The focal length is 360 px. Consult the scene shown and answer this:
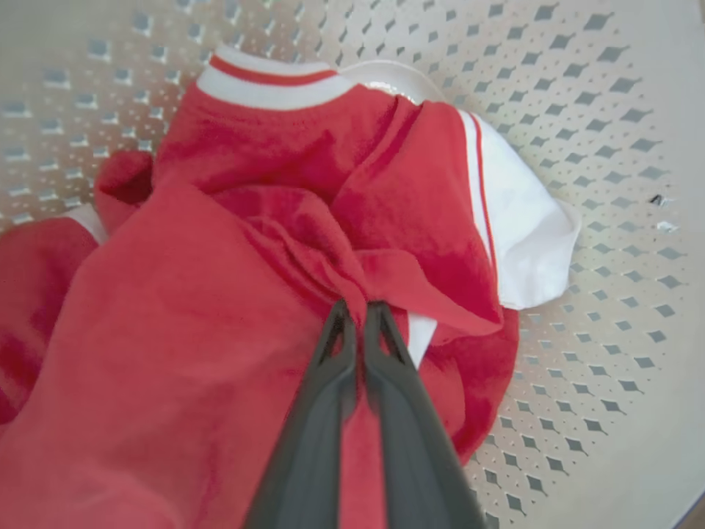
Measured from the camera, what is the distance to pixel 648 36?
11.0cm

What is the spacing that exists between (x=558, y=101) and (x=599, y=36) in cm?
2.6

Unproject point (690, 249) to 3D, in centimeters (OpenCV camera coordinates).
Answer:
(13.1, -0.6, 13.3)

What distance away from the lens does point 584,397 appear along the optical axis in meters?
0.160

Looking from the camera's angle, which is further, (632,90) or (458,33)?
(458,33)

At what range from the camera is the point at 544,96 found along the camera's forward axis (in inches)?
5.65

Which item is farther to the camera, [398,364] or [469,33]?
[469,33]

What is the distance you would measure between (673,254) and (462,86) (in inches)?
4.43

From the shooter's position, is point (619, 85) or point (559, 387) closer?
point (619, 85)

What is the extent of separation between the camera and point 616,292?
0.528 feet

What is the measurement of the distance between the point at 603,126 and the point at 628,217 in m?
0.040

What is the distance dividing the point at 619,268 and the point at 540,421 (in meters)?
0.080

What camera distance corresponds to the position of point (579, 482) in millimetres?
141

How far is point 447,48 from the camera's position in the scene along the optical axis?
0.154 m

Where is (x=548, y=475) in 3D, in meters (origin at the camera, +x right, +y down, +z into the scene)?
(0.086, 0.093, 0.150)

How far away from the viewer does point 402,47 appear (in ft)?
0.521

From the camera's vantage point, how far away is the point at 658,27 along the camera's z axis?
0.107 meters
